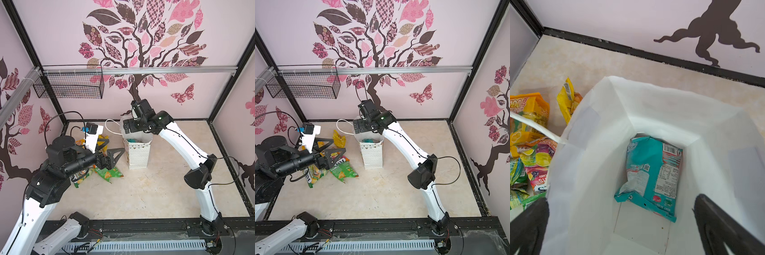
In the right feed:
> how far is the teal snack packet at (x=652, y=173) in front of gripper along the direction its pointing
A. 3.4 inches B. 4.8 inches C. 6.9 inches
C.
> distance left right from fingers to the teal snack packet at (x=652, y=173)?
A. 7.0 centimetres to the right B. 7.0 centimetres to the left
A.
